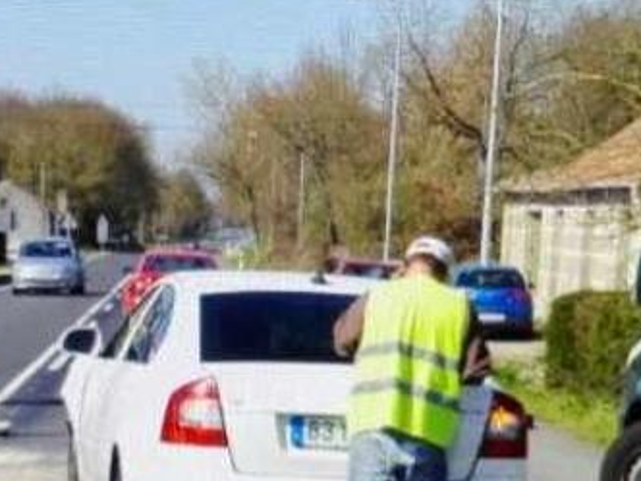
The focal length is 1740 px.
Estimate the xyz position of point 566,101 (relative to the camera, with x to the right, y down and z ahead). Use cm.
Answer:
(686, -387, 4970)

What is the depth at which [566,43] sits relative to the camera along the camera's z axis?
47897 mm

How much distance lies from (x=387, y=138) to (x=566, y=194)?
2151 cm

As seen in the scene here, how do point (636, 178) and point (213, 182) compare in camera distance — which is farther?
point (213, 182)

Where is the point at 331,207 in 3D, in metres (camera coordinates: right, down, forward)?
(0.35, -1.11, 59.40)

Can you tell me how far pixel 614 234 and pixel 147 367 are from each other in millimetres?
20726

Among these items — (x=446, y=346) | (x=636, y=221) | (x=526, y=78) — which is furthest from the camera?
(x=526, y=78)

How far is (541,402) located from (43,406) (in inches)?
242

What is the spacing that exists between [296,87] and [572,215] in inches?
1074

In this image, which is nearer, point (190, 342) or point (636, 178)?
point (190, 342)

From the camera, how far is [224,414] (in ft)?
24.5

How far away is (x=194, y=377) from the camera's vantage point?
25.0 ft

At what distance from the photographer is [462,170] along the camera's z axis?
5255 centimetres

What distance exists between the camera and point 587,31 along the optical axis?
153 ft

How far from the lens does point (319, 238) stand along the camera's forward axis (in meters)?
61.0

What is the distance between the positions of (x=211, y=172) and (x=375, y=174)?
16.9 metres

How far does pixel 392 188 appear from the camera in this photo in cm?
4699

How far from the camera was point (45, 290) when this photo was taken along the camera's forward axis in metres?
50.9

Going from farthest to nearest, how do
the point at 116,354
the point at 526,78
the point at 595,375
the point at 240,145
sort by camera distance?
the point at 240,145, the point at 526,78, the point at 595,375, the point at 116,354

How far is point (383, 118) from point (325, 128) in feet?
10.5

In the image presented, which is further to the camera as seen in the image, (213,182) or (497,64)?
(213,182)

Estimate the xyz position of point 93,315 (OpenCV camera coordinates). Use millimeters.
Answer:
(-4827, 1598, 36787)

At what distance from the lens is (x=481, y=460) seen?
304 inches
